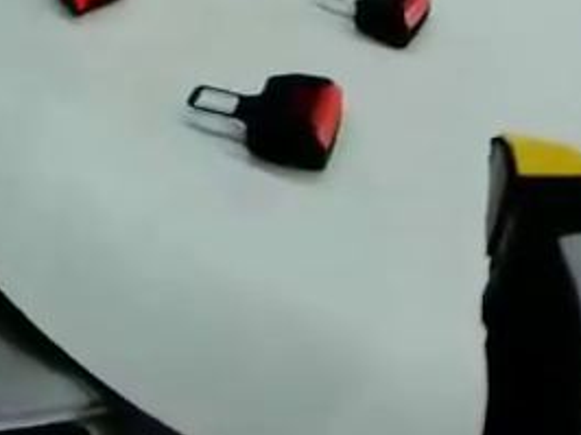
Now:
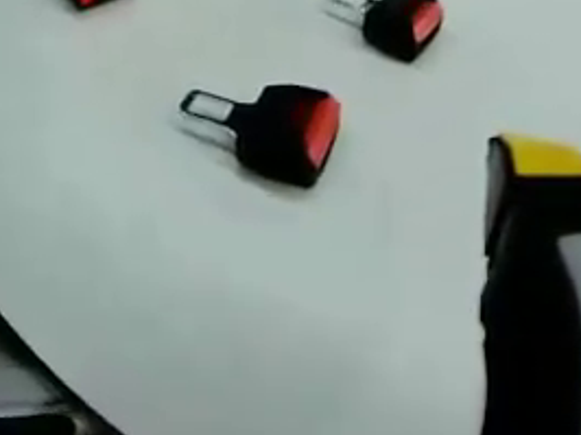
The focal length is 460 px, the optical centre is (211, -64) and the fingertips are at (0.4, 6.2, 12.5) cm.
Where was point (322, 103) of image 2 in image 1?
[325, 91]
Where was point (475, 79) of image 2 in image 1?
[464, 65]
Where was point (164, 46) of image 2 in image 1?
[162, 46]
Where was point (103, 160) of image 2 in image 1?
[114, 158]
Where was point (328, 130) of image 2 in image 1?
[333, 116]
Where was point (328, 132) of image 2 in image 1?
[333, 118]
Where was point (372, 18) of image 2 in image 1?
[363, 8]
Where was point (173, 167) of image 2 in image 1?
[181, 161]
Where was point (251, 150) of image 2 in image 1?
[260, 139]
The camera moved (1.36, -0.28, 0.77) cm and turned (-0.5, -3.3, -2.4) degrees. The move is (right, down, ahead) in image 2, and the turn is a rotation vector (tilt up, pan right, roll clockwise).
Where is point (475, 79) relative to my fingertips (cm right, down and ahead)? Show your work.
Match in image 1: (464, 65)
Lens distortion: too large to triangulate
Depth ≈ 25.4 cm
Right of the camera ≈ 17.2 cm
Down from the camera ≈ 9.3 cm
Offset = (right, down, depth) − fingertips = (17.2, 9.3, 25.4) − (0.4, 6.2, 12.5) = (16.8, 3.1, 12.9) cm
Would the fingertips close on that exact spot? no
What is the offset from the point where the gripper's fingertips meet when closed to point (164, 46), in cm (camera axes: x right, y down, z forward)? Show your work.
Match in image 1: (162, 46)
Lens distortion: small
Corrected for the turn = (162, 46) rotated by (0.5, 3.3, 2.4) degrees = (184, 40)
Shift in x = 184 − 164 = 20 px
Pixels from centre = 184 − 211 = -27 px
Depth = (focal length × move right − pixels from centre × move ahead) / shift = (460 × 1.36 − (-27) × 0.77) / 20 = (625.6 − (-20.79)) / 20 = 646.39 / 20 = 32.3 cm
Right of the camera ≈ -3.3 cm
Down from the camera ≈ 8.0 cm
Offset = (right, down, depth) − fingertips = (-3.3, 8.0, 32.3) − (0.4, 6.2, 12.5) = (-3.7, 1.8, 19.8) cm
Would the fingertips close on that exact spot? no
